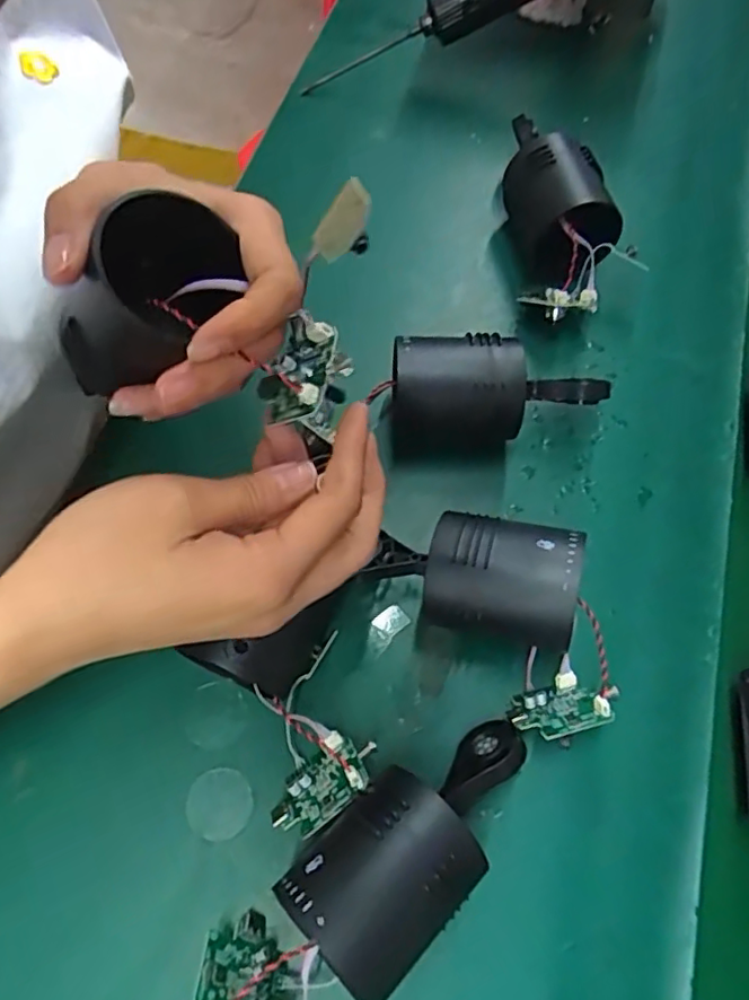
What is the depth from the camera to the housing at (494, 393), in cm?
35.5
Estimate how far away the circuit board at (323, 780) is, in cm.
28.3
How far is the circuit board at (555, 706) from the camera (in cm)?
29.8
